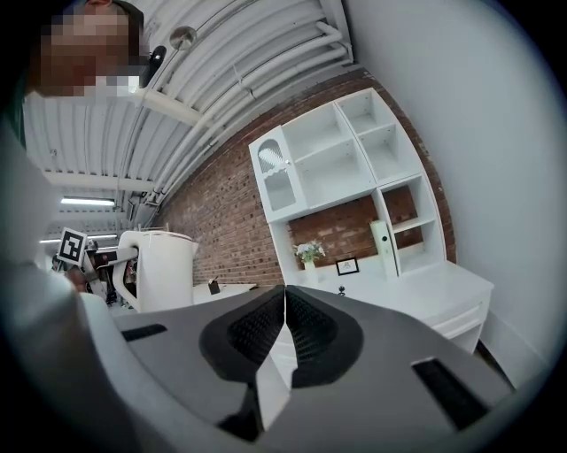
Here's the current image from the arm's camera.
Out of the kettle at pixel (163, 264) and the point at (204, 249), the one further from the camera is the point at (204, 249).
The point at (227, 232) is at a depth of 1.60m.
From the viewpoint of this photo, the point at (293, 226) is 1.20m away.
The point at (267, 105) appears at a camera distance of 1.32m.
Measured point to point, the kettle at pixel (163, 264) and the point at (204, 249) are 1.89m apart.
